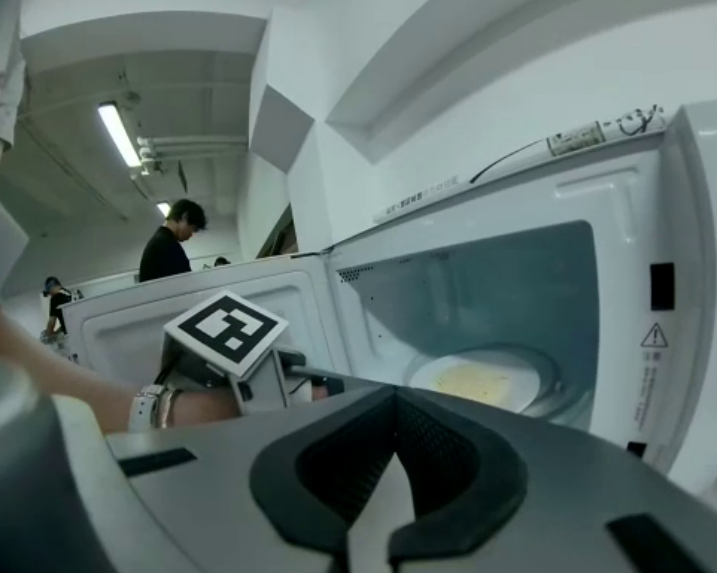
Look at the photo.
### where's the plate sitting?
inside the open appliance, on its turntable

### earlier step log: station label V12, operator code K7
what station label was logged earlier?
V12

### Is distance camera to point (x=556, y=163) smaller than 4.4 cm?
No.

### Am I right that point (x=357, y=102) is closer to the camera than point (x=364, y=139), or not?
Yes.

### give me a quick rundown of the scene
A microwave stands open with a white plate of something yellowish inside, and dark gripper jaws are in the foreground. An arm with a wristband reaches in from the left by a black-and-white square marker. Behind are people in dark tops in a white room with ceiling lights.

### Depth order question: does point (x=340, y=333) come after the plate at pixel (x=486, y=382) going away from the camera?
Yes.

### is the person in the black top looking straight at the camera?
no, looking down

